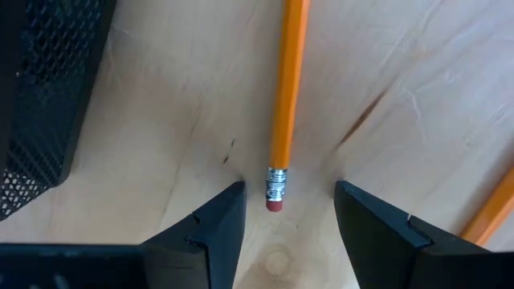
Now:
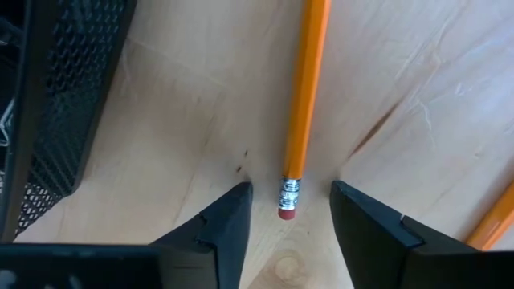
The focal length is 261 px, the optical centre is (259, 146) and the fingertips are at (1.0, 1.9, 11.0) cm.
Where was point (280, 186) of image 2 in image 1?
[267, 177]
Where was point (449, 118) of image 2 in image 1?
[438, 107]
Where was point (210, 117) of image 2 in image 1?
[197, 105]
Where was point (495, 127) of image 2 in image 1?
[486, 116]
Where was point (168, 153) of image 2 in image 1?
[154, 144]
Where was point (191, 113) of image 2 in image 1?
[177, 102]
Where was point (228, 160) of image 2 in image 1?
[214, 151]
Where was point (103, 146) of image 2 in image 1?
[90, 136]
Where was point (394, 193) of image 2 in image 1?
[385, 185]
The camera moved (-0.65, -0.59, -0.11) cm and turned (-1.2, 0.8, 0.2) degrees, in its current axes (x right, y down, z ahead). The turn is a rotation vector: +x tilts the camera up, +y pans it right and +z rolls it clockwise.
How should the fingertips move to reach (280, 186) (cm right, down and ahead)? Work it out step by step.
In image 1: (267, 177)
Lens distortion: small
Without the rotation = (267, 177) rotated by (1.2, -0.8, -0.2) degrees = (263, 171)
Parallax in x = 263 - 280 = -17 px
Pixels from centre = 263 - 259 = 4 px
Depth = (focal length * move right - pixels from centre * move ahead) / parallax = (261 * (-0.65) - 4 * (-0.11)) / (-17) = (-169.65 - (-0.44)) / (-17) = -169.21 / (-17) = 10.0 cm
Right of the camera = (x - centre x) * depth / focal length = (280 - 259) * 10.0 / 261 = 0.8 cm
Down from the camera = (y - centre y) * depth / focal length = (186 - 146) * 10.0 / 261 = 1.5 cm
Offset = (right, down, depth) - fingertips = (0.8, 1.5, 10.0) - (1.0, 1.9, 11.0) = (-0.2, -0.4, -1.0) cm
Would closing now pinch that exact spot? yes
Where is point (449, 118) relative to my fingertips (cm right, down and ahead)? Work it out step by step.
In image 1: (438, 107)
Lens distortion: small
Without the rotation = (438, 107) rotated by (1.2, -0.8, -0.2) degrees = (433, 101)
Parallax in y = 101 - 118 = -17 px
Pixels from centre = 101 - 146 = -45 px
Depth = (focal length * move down - pixels from centre * move ahead) / parallax = (261 * (-0.59) - (-45) * (-0.11)) / (-17) = (-153.99 - 4.95) / (-17) = -158.94 / (-17) = 9.3 cm
Right of the camera = (x - centre x) * depth / focal length = (449 - 259) * 9.3 / 261 = 6.8 cm
Down from the camera = (y - centre y) * depth / focal length = (118 - 146) * 9.3 / 261 = -1.0 cm
Offset = (right, down, depth) - fingertips = (6.8, -1.0, 9.3) - (1.0, 1.9, 11.0) = (5.8, -2.9, -1.7) cm
Would closing now pinch that exact spot? no
